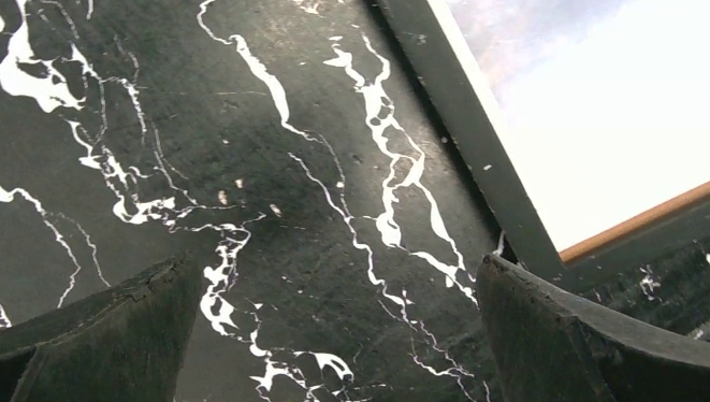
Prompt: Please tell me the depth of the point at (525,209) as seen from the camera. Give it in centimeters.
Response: 26.7

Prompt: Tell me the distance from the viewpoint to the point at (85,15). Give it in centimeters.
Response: 21.4

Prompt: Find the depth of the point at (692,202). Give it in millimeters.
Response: 282

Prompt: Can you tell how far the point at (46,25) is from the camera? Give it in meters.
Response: 0.213

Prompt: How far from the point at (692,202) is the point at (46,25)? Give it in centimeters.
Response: 36.4

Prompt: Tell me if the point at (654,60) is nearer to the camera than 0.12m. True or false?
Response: false

